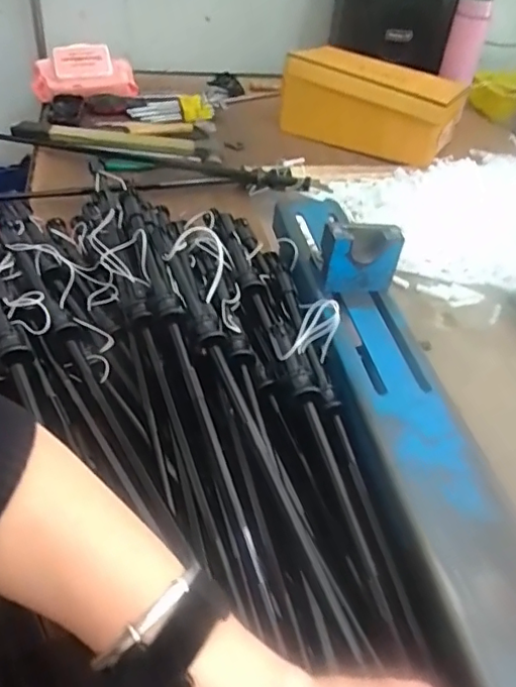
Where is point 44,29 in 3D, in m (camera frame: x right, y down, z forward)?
(-0.462, -0.681, 1.249)

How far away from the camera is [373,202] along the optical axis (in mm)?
863

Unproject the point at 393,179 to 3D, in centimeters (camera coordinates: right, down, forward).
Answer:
(21.6, -26.3, 91.4)

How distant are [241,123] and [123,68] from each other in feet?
0.84

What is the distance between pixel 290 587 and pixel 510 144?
3.354 feet

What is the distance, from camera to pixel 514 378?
623 mm

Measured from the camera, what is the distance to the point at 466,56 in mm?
1065

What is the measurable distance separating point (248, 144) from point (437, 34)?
445 mm

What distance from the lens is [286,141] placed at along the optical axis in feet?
3.40

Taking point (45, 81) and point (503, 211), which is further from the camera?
point (45, 81)

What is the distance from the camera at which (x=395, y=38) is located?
3.587 feet

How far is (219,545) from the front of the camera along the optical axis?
1.293ft

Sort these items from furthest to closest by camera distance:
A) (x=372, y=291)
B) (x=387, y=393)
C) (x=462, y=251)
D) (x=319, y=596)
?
(x=462, y=251) > (x=372, y=291) > (x=387, y=393) > (x=319, y=596)

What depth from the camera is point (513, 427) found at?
1.910ft

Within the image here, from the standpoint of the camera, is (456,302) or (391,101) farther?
(391,101)

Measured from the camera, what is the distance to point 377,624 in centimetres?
36.2

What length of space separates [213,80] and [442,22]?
1.463 ft

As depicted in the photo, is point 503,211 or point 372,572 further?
point 503,211

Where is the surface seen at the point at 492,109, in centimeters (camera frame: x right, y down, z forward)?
(46.9, -46.9, 114.6)

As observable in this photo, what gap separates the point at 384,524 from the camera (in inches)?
15.43

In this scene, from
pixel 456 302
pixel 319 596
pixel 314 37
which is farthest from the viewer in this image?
pixel 314 37

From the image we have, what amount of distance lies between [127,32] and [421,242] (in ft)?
3.07

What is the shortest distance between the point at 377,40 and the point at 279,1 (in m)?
0.40
